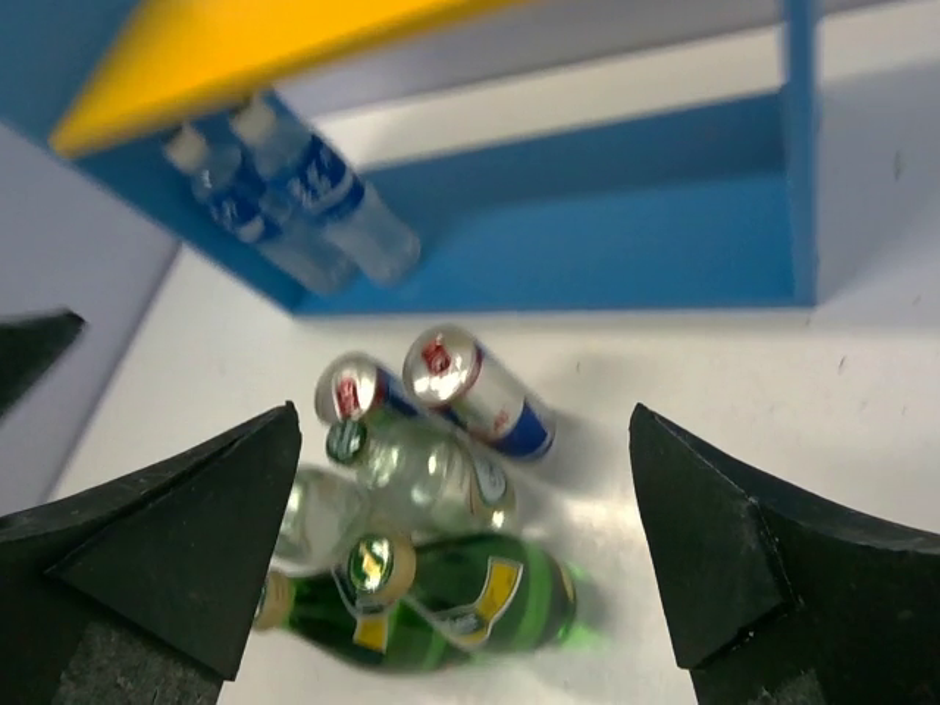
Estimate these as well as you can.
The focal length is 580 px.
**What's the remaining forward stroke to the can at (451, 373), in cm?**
12.5cm.

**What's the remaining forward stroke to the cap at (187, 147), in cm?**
34.2cm.

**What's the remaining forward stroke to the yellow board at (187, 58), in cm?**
30.3cm.

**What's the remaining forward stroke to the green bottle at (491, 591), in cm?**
1.0cm.

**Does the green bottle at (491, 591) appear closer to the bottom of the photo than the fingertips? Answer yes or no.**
Yes.

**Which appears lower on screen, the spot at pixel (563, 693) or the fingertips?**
The spot at pixel (563, 693).

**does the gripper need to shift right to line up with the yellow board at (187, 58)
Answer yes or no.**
No.

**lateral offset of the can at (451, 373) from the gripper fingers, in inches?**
Left 0.5in.

